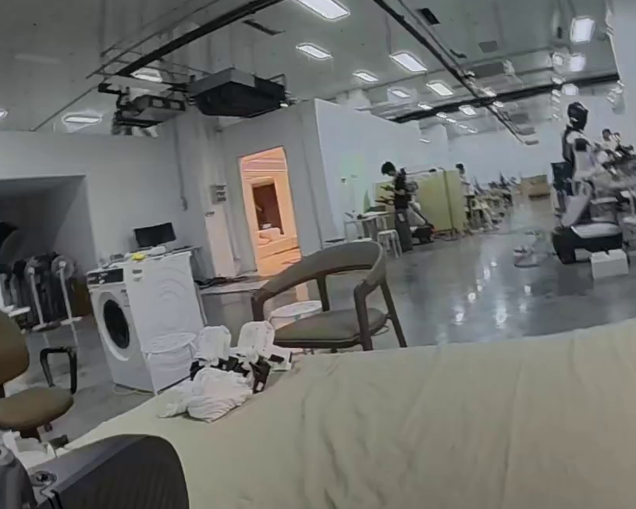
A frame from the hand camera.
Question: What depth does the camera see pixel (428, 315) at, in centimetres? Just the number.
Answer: 359.8

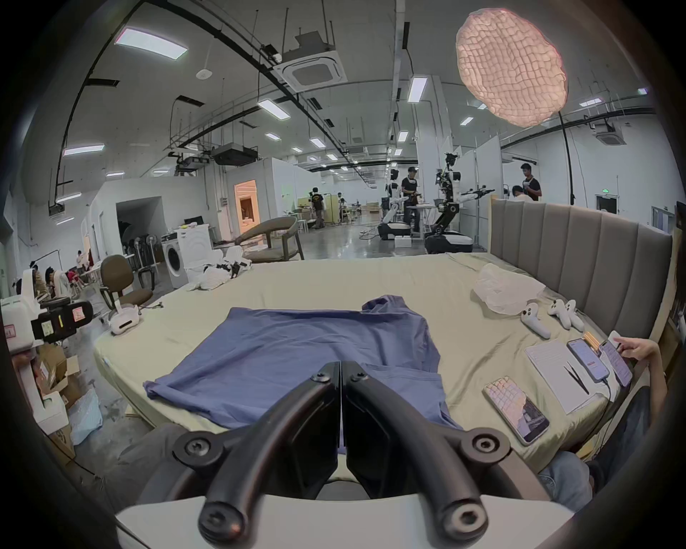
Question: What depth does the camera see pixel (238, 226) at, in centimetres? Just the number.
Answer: 720.3

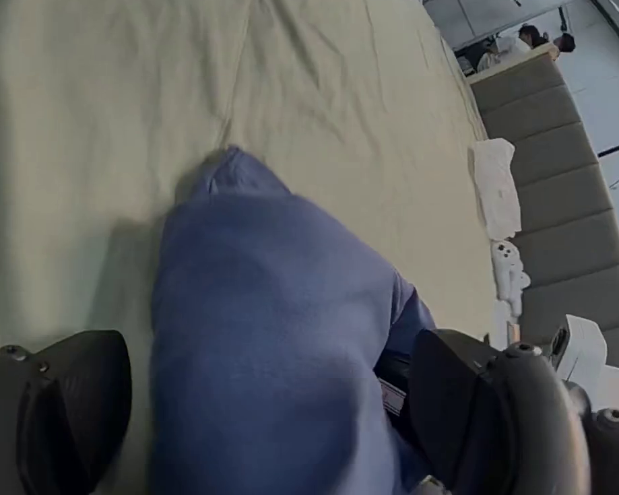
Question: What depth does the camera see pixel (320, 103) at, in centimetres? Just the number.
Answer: 26.7

